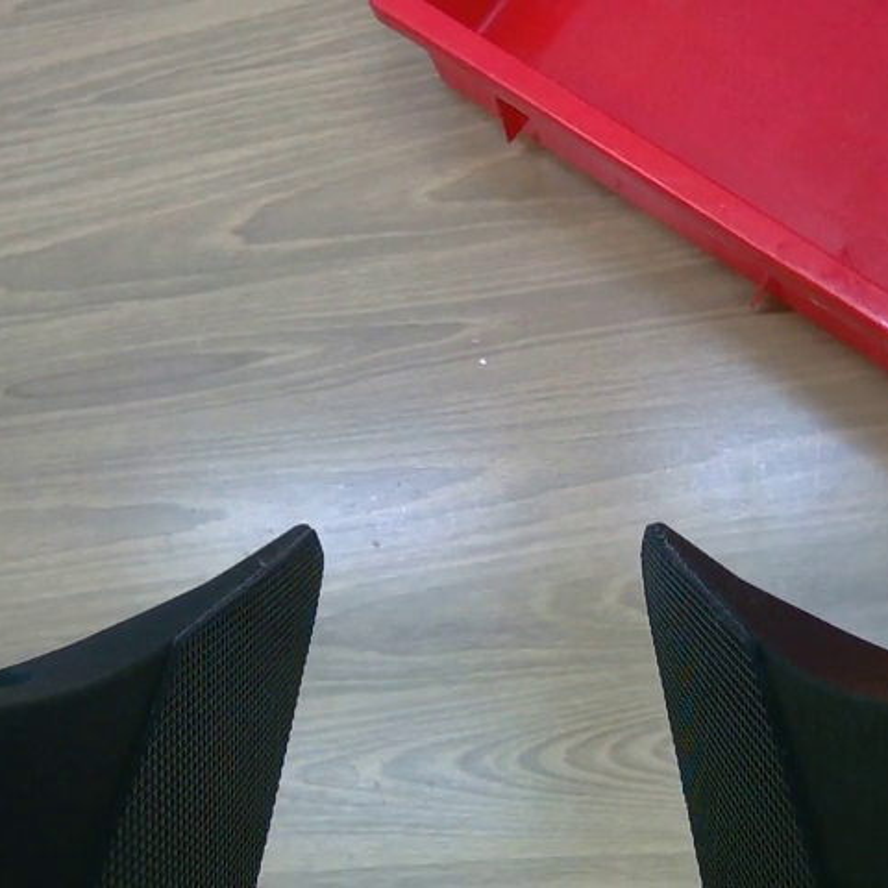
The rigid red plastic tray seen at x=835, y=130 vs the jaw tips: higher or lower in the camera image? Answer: higher
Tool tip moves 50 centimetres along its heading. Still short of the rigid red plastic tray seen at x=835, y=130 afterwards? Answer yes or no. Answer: no
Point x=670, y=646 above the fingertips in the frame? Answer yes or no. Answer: no
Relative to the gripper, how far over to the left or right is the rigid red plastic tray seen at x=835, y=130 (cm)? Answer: 16.6 to the right
